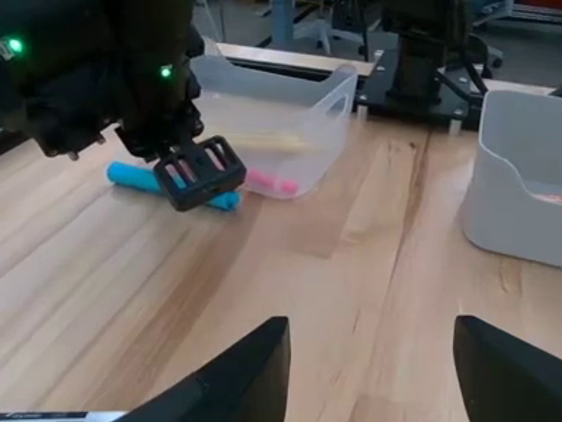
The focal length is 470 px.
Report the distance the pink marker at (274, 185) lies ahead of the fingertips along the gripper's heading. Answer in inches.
11.7 in
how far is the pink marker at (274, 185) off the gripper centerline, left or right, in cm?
6.2 cm left
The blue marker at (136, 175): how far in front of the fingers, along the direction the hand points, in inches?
11.6 in
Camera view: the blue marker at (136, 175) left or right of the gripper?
left
